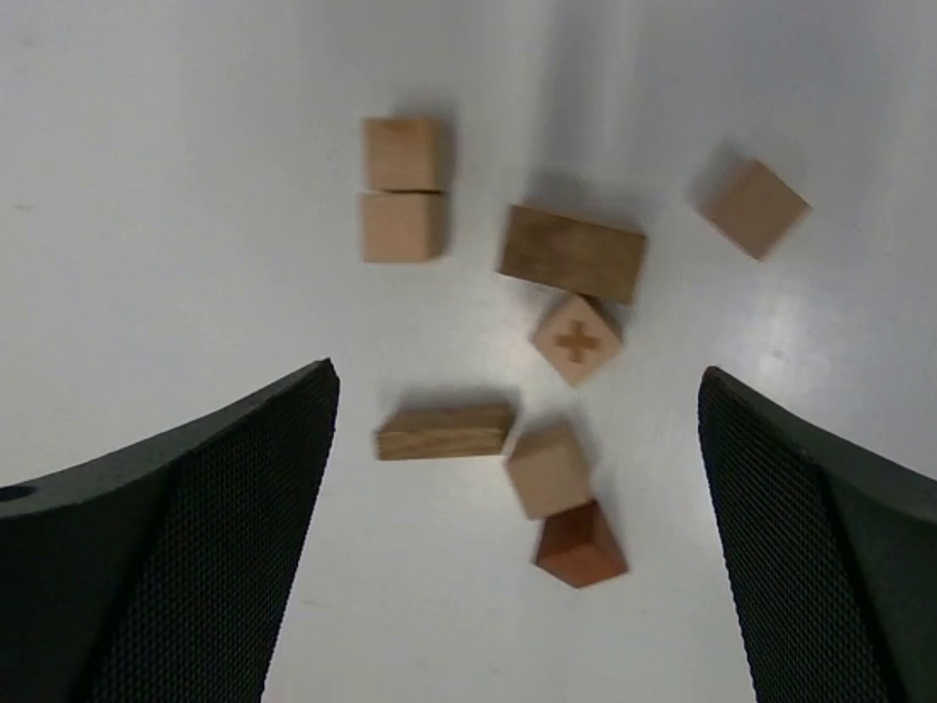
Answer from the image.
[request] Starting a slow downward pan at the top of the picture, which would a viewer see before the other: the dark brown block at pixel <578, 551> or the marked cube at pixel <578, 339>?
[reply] The marked cube.
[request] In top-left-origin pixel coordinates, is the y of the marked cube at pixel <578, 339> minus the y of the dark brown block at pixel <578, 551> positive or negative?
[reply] Negative.
